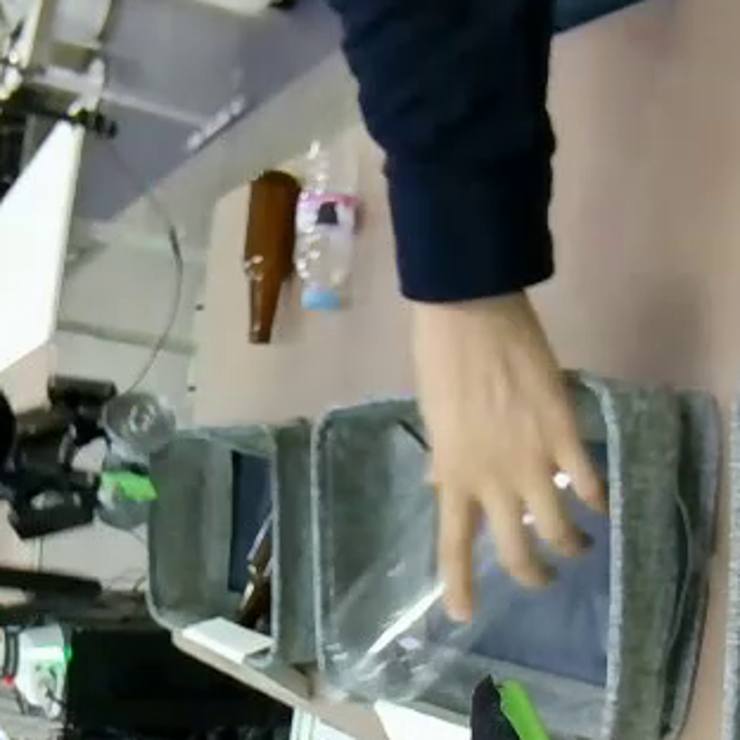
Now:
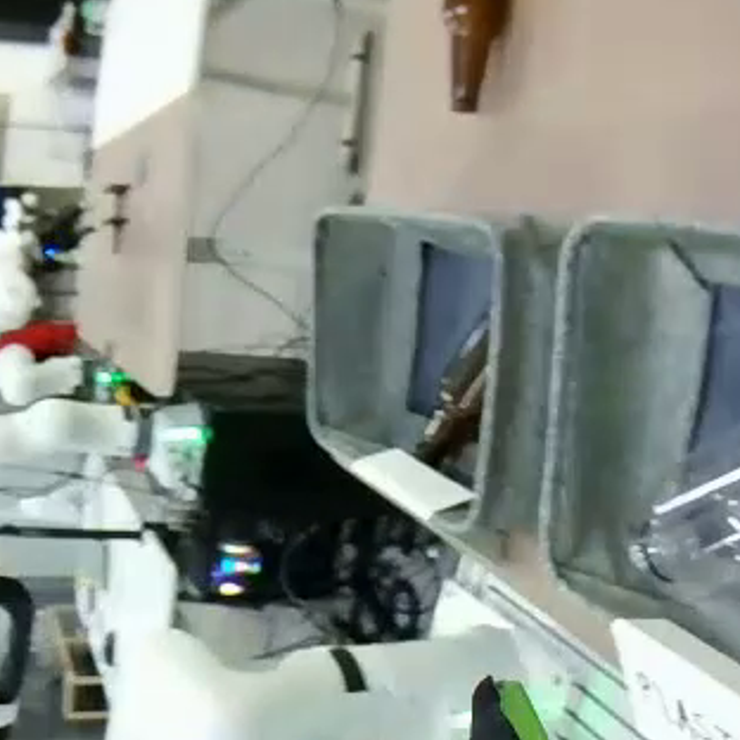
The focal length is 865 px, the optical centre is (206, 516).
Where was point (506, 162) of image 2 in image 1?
[294, 381]
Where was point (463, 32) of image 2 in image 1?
[258, 277]
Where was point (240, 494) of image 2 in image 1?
[101, 706]
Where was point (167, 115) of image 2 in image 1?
[28, 362]
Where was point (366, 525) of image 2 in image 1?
[227, 739]
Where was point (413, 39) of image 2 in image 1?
[226, 286]
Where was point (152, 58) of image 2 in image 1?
[15, 307]
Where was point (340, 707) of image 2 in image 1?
out of view
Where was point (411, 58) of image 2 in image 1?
[225, 302]
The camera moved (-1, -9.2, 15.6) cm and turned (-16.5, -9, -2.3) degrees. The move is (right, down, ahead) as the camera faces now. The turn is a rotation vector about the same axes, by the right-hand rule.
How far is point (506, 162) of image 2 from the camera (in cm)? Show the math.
In image 1: (294, 381)
Lens distortion: too large to triangulate
Estimated depth ~ 65.5 cm
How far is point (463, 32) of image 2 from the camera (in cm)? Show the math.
In image 1: (258, 277)
Lens distortion: too large to triangulate
Estimated depth ~ 63.2 cm
